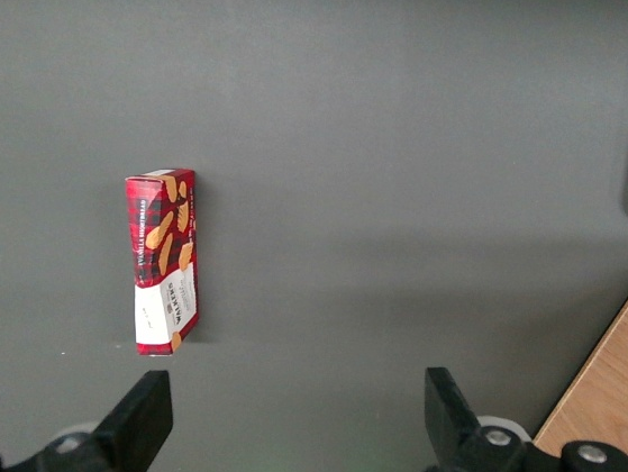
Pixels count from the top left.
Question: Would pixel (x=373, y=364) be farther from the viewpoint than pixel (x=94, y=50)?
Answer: yes

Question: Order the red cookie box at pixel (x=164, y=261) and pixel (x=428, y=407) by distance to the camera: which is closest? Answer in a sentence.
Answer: That would be pixel (x=428, y=407).

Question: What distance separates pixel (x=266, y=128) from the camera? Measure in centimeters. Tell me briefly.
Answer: 52.2 centimeters.

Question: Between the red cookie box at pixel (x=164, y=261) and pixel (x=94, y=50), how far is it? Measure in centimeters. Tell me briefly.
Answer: approx 25.8 centimeters

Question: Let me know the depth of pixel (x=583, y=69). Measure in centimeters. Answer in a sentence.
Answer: The camera is 50.2 centimeters from pixel (x=583, y=69).

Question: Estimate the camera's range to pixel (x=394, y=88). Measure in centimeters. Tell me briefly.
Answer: Estimated at 50.9 centimeters.

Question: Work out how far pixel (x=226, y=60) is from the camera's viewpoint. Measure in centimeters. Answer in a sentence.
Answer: The camera is 50.4 centimeters from pixel (x=226, y=60).

